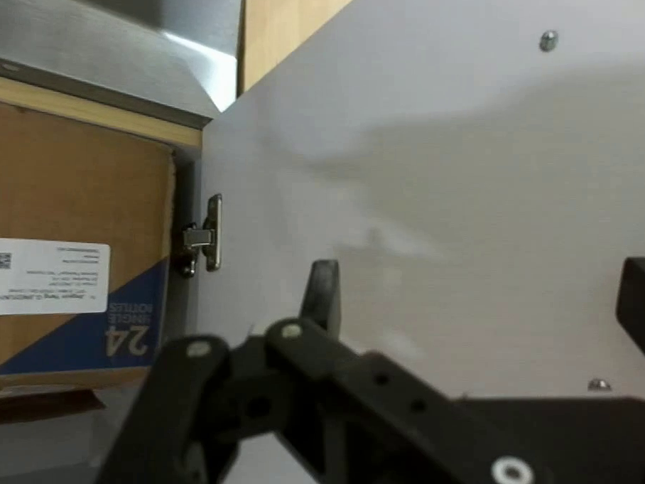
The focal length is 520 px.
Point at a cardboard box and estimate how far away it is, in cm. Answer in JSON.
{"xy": [40, 177], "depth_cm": 36.7}
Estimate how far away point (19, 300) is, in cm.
34.5
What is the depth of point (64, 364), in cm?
35.9
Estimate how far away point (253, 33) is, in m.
0.499
